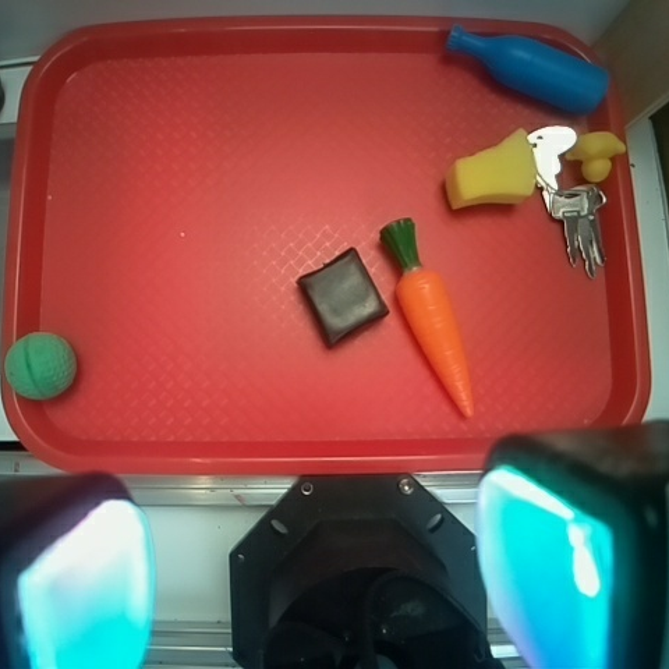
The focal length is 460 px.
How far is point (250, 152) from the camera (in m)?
0.308
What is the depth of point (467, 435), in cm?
29.2
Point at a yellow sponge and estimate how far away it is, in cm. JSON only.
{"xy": [495, 176], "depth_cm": 28.5}
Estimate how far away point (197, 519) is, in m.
0.294
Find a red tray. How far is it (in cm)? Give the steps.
Pixel: (173, 126)
Edges: (9, 246), (637, 246)
Span in the image = 637 - 9 = 628 px
Physical span ≈ 40.8 cm
Distance = focal length × physical span / span in the image = 460 × 40.8 / 628 = 29.9 cm
